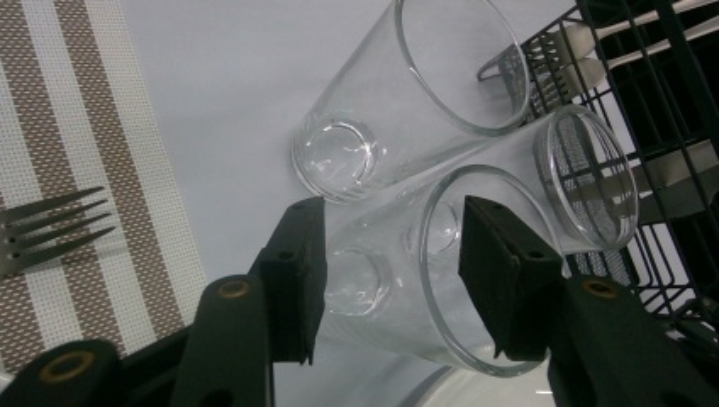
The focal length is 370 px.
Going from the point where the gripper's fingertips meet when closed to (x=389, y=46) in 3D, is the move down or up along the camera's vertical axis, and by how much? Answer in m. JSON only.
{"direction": "up", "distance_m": 0.058}

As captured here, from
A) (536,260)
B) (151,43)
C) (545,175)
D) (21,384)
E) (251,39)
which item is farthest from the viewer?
(251,39)

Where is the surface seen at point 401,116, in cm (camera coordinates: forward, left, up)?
(13.1, -1.5, 3.1)

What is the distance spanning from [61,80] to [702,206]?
13.12 inches

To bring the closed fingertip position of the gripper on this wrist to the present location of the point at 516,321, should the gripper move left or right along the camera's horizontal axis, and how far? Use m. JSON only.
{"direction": "right", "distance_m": 0.022}

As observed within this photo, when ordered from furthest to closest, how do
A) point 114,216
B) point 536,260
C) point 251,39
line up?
point 251,39 → point 114,216 → point 536,260

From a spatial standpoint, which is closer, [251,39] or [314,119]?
[314,119]

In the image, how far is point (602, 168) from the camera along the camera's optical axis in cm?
17.1

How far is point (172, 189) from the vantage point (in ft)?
0.56

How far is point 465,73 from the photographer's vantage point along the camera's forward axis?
163 millimetres

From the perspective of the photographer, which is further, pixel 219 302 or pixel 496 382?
pixel 496 382

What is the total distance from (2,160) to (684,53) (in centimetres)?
31.8

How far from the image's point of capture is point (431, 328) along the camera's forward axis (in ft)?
0.27

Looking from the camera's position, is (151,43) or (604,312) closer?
(604,312)

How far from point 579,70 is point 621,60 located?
2.8 centimetres

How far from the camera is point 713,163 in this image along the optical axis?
0.20 m

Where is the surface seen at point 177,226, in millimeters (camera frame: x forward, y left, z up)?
(168, 84, -11)

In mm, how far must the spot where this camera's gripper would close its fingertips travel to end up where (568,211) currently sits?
73

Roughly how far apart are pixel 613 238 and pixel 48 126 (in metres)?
0.24

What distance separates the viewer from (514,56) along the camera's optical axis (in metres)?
0.15

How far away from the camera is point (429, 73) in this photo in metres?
0.17

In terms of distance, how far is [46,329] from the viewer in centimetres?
13.8

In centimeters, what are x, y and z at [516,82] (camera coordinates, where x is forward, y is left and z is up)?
(14.5, -6.2, 4.8)

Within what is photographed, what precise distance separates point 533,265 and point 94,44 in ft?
0.67

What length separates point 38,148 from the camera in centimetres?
14.9

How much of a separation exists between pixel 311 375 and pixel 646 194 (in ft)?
0.88

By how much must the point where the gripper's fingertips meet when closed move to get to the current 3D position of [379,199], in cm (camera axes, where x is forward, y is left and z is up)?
(11.2, -0.2, 1.0)
